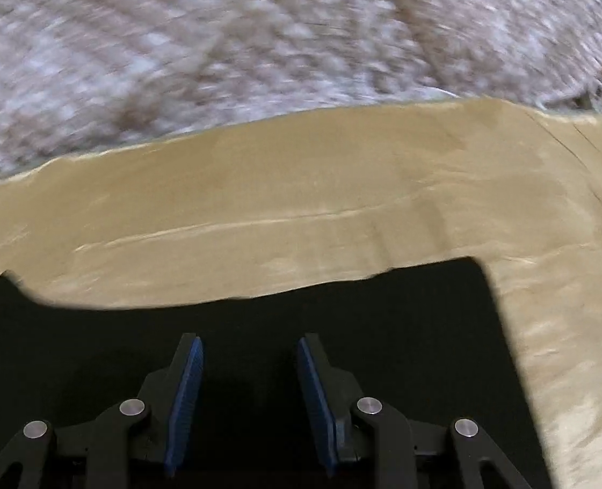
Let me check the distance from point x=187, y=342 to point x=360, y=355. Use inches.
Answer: Around 3.0 in.
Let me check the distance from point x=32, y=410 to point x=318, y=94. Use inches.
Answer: Around 17.8 in.
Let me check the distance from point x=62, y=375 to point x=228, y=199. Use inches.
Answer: Around 7.0 in.
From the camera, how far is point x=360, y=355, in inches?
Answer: Roughly 5.5 in.
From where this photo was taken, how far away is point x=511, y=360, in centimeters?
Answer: Approximately 13.2 cm.
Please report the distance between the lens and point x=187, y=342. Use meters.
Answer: The depth is 0.106 m.
